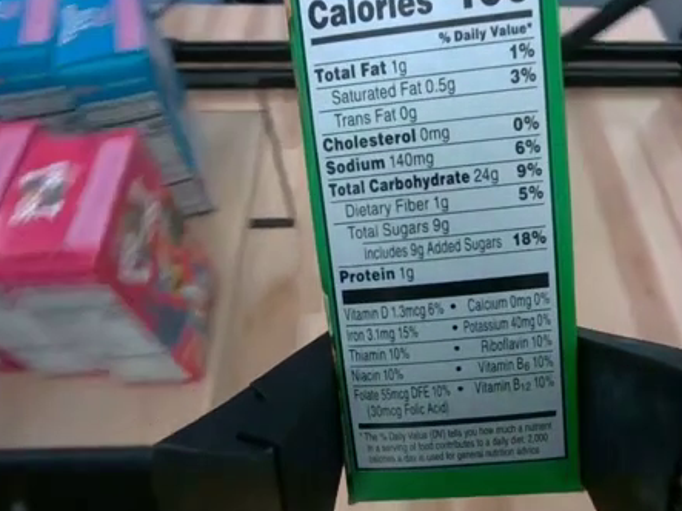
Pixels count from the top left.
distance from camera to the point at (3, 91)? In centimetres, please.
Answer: 26.3 cm
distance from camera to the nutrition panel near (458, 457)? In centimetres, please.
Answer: 8.9 cm
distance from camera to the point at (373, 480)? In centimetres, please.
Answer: 9.3 cm
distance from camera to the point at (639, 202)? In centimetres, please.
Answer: 53.9 cm
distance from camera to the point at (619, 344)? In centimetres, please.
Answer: 7.9 cm
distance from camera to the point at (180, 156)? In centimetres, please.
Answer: 30.5 cm
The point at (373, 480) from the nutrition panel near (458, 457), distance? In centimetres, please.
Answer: 1.7 cm
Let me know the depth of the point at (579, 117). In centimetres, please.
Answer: 62.7 cm
